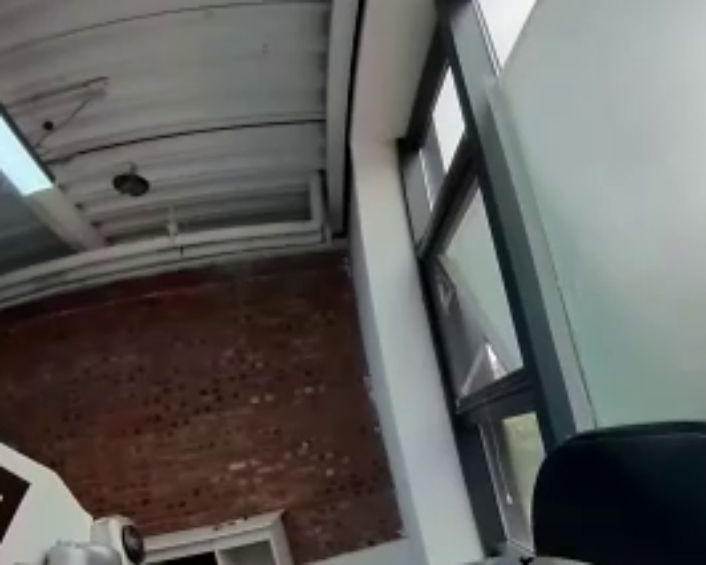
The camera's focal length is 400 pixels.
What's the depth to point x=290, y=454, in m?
Maybe 2.66 metres.

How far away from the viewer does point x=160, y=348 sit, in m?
2.90 metres from the camera.

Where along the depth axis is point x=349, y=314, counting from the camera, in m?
Somewhere near 3.02 metres.

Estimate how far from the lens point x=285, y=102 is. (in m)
2.30 metres from the camera.

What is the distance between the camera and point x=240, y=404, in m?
Point x=240, y=404 sits about 2.78 metres away.

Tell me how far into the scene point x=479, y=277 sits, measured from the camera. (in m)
1.57 metres.

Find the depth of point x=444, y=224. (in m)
I'd estimate 1.68 metres.

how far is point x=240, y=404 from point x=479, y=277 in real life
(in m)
Roughly 1.93 metres in a straight line.

